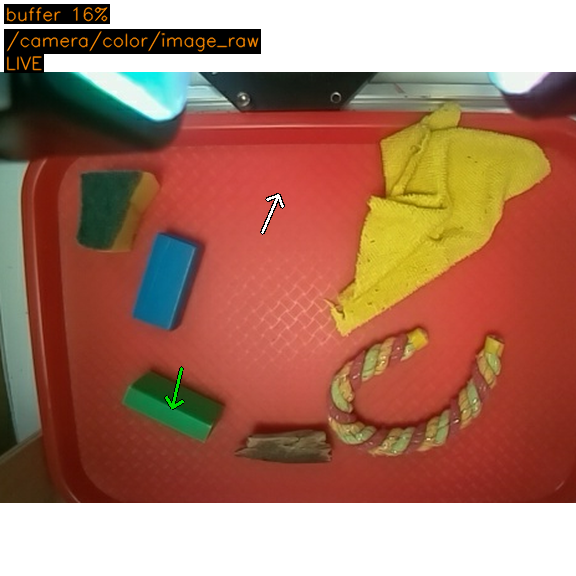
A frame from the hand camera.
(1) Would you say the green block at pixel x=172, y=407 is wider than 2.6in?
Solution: no
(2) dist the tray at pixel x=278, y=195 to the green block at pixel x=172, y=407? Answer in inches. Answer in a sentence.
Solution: The tray at pixel x=278, y=195 and the green block at pixel x=172, y=407 are 6.3in apart.
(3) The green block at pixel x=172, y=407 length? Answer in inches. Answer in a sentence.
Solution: Measured end to end, the green block at pixel x=172, y=407 is approximately 2.5in.
